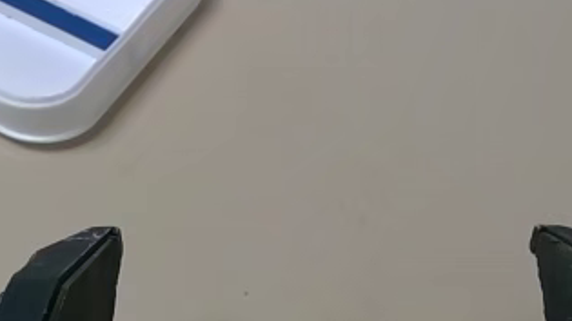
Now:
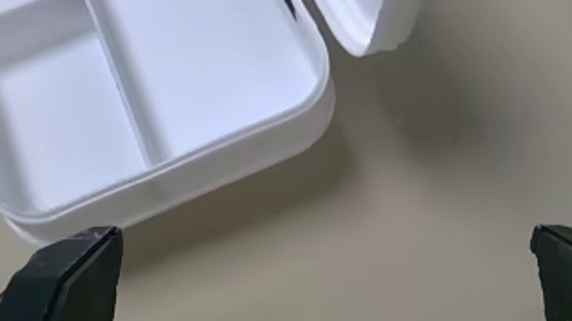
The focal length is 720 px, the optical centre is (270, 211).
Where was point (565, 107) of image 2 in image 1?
[174, 159]
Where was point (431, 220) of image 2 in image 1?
hidden
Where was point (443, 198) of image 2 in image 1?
hidden
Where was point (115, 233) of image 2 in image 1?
on the gripper
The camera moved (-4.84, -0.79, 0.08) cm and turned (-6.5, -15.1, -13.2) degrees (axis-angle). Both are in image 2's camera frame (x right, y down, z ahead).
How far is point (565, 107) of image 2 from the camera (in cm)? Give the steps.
In image 1: (174, 159)
Lens distortion: small
Without the rotation = (174, 159) rotated by (6.5, 15.1, 13.2) degrees = (388, 77)
Parallax in x = 388 - 565 = -177 px
Pixels from centre = 388 - 270 = 118 px
Depth = (focal length * move right - pixels from centre * move ahead) / parallax = (720 * (-4.84) - 118 * 0.08) / (-177) = (-3484.8 - 9.44) / (-177) = -3494.24 / (-177) = 19.7 cm
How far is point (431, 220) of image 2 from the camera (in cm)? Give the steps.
In image 1: hidden, so can't triangulate
Depth by eye ≈ 18.2 cm
